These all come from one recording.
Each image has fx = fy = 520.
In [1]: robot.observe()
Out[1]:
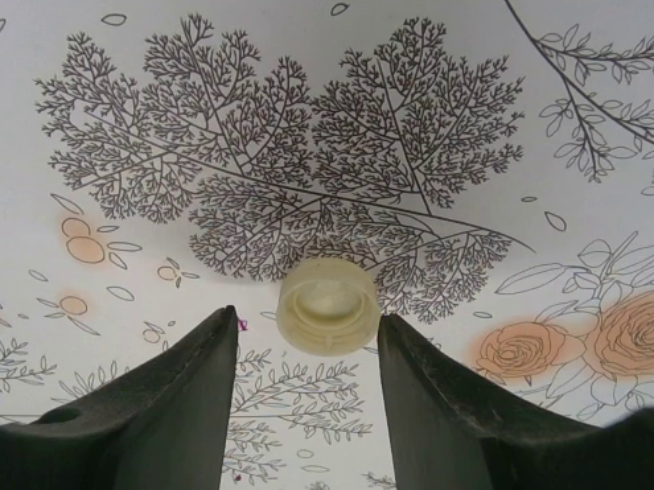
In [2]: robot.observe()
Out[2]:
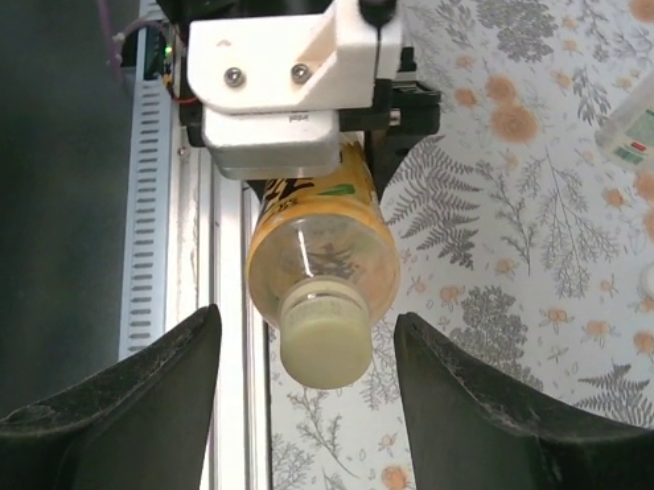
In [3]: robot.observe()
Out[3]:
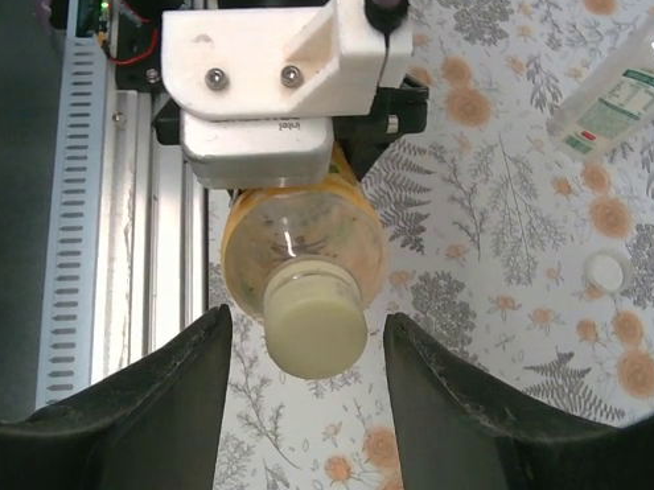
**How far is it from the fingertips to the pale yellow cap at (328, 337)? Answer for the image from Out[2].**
~1.4 cm

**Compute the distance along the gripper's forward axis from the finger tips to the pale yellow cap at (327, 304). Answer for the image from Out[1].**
~0.6 cm

